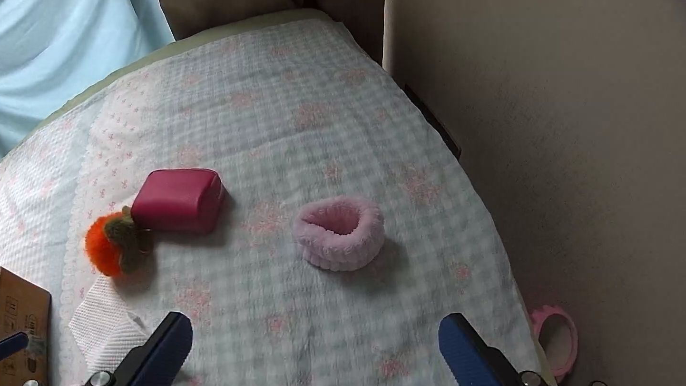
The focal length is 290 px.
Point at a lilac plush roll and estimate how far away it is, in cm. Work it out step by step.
Location: (338, 232)
Edge pixels: (292, 233), (384, 233)
Size in pixels = 384 − 292 = 92 px
Real size ≈ 7.5 cm
Distance = focal length × real size ÷ size in pixels = 290 × 7.5 ÷ 92 = 23.6 cm
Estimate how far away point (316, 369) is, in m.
0.223
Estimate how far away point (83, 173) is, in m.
0.384
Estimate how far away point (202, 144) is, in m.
0.360
